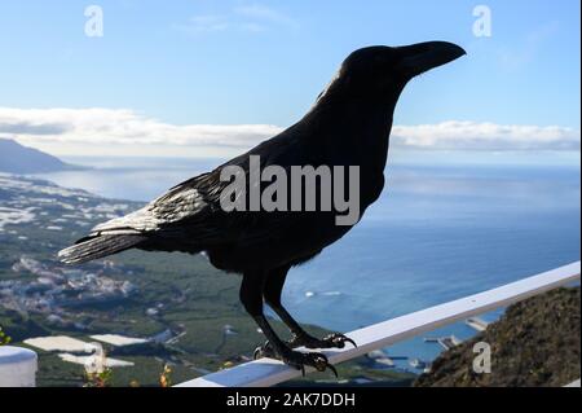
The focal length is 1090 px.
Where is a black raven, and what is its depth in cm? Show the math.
Pixel: (281, 232)
Edges: (71, 263), (455, 45)
Apparent size = √((455 - 71)² + (263 - 45)²) = 442 px
Real size ≈ 54.0 cm
Distance from the camera = focal length · real size / apparent size = 1090 · 54.0 / 442 = 133.2 cm
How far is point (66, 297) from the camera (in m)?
1.807
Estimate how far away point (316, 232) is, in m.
1.323
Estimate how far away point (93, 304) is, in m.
1.873
